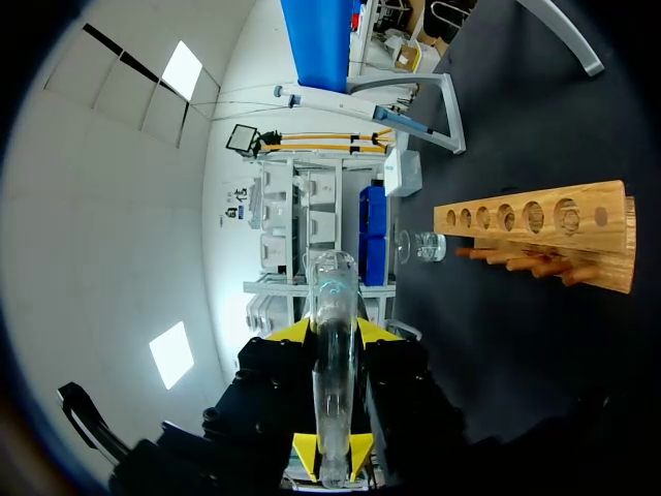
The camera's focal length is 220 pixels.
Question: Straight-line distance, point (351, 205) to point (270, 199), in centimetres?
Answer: 89.2

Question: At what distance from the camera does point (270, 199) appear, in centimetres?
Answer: 185.8

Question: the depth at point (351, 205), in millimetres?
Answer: 2329

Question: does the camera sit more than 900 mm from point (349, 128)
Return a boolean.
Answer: True

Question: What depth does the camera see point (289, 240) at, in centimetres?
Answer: 183.5

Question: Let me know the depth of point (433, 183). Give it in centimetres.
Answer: 43.0

